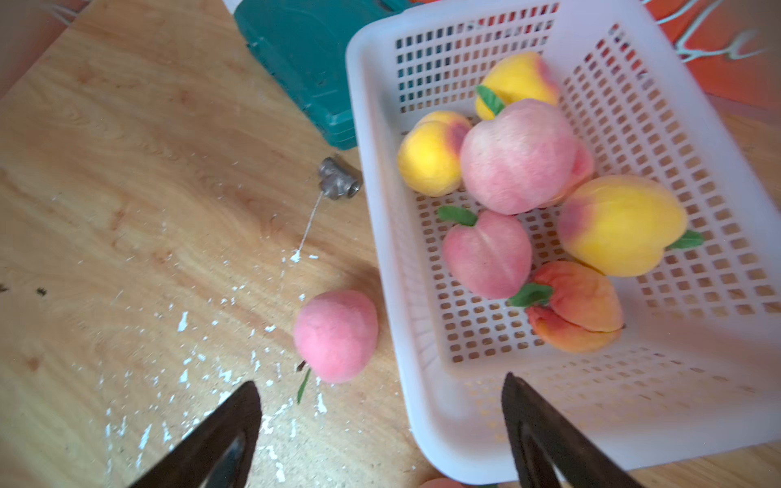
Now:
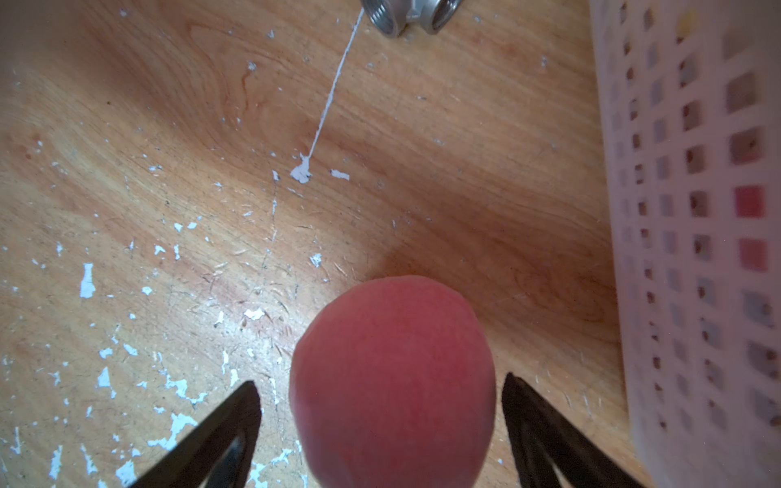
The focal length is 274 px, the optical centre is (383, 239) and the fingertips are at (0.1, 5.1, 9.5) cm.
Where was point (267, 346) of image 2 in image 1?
[276, 345]
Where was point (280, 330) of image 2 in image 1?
[283, 335]
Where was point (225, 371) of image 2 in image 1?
[253, 363]
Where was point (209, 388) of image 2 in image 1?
[243, 374]
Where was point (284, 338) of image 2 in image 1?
[285, 339]
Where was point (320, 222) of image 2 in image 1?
[304, 279]
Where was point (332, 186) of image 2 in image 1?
[310, 262]
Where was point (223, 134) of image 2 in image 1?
[260, 244]
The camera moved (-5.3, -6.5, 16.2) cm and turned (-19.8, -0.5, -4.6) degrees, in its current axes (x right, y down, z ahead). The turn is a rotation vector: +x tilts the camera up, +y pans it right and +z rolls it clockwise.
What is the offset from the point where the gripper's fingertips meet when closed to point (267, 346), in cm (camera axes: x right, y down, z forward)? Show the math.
Same point in image 1: (276, 345)
Lens distortion: small
Corrected for the turn = (276, 345) rotated by (19.8, 0.5, 4.6) degrees = (281, 237)
Disparity in y = 237 - 346 = -109 px
Pixels from centre = 237 - 239 = -2 px
Depth = (focal length * move down - pixels from centre * move ahead) / disparity = (274 * (-6.5) - (-2) * 16.2) / (-109) = (-1781 - (-32.4)) / (-109) = -1748.6 / (-109) = 16.0 cm
Right of the camera: about -6.8 cm
Down from the camera: about 5.9 cm
From the fingertips = (right, down, depth) - fingertips = (-6.8, 5.9, 16.0) - (0.1, 5.1, 9.5) = (-6.9, 0.8, 6.5) cm
Would closing now pinch that exact spot? no
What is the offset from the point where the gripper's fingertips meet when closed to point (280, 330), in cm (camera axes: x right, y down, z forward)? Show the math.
Same point in image 1: (283, 335)
Lens distortion: small
Corrected for the turn = (283, 335) rotated by (19.8, 0.5, 4.6) degrees = (288, 229)
Disparity in y = 229 - 330 = -101 px
Pixels from centre = 229 - 239 = -10 px
Depth = (focal length * move down - pixels from centre * move ahead) / disparity = (274 * (-6.5) - (-10) * 16.2) / (-101) = (-1781 - (-162)) / (-101) = -1619 / (-101) = 16.0 cm
Right of the camera: about -6.0 cm
Down from the camera: about 5.0 cm
From the fingertips = (right, down, depth) - fingertips = (-6.0, 5.0, 16.0) - (0.1, 5.1, 9.5) = (-6.1, -0.1, 6.5) cm
Would closing now pinch that exact spot? no
